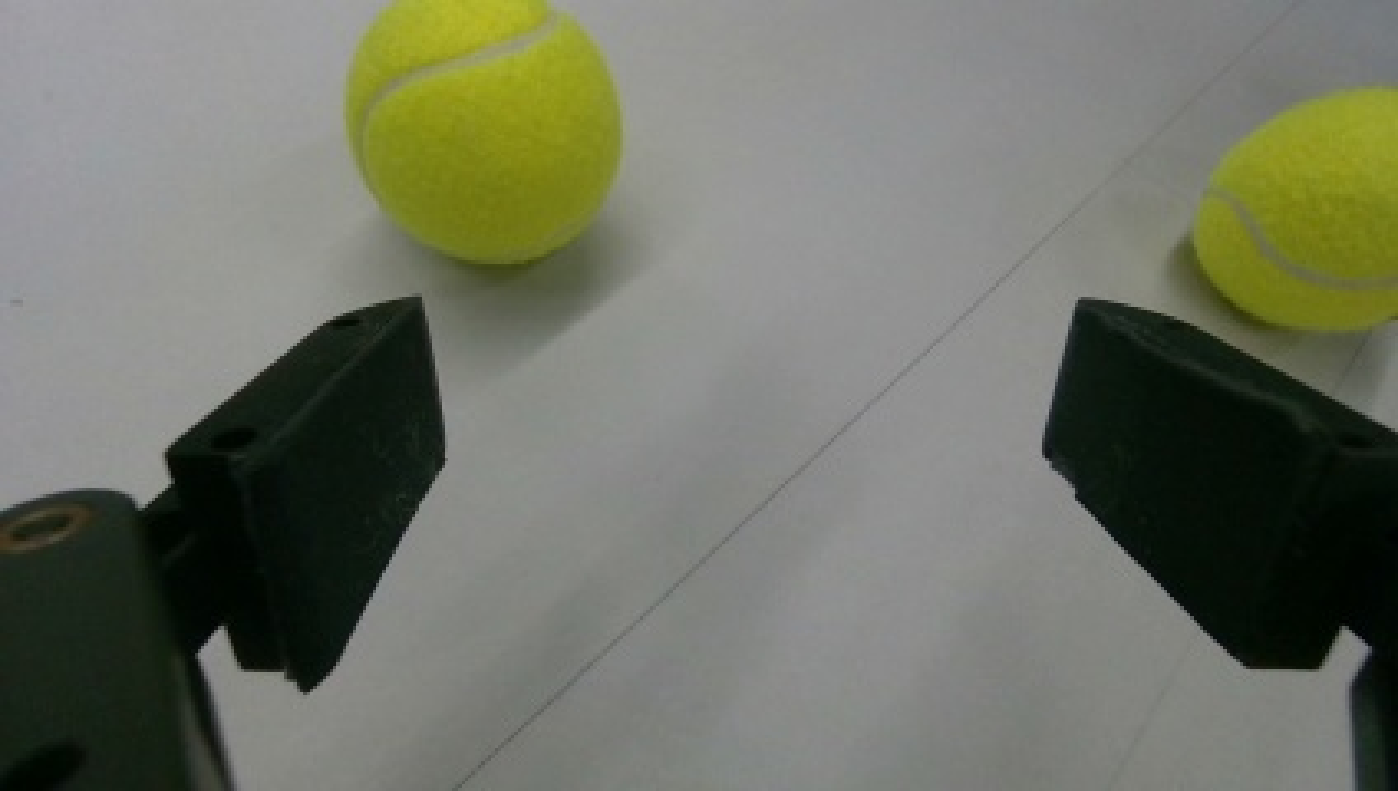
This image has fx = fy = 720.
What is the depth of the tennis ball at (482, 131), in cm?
16.3
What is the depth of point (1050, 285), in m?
0.222
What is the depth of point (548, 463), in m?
0.170
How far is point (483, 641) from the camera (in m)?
0.147
